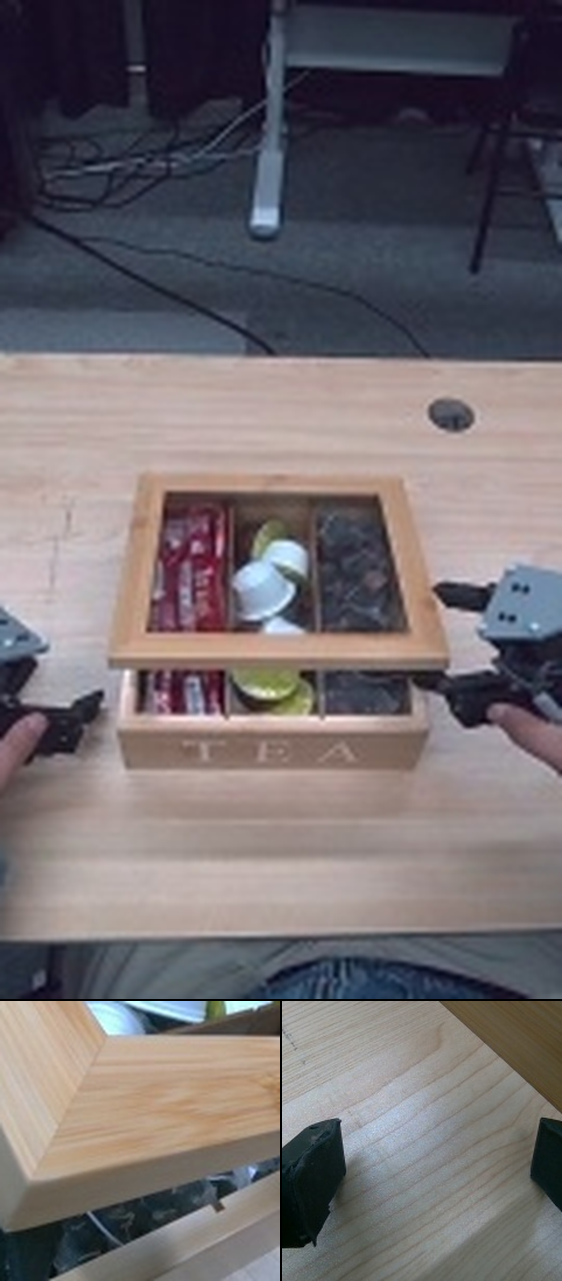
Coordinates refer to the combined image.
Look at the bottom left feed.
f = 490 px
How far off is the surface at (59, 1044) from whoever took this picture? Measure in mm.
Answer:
76 mm
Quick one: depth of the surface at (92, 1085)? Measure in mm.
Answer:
74 mm
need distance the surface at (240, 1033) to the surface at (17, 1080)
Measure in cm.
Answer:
15.9 cm
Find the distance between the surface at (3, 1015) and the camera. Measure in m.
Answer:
0.075 m
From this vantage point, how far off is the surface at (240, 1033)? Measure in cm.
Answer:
21.0 cm
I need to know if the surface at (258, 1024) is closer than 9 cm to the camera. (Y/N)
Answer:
N
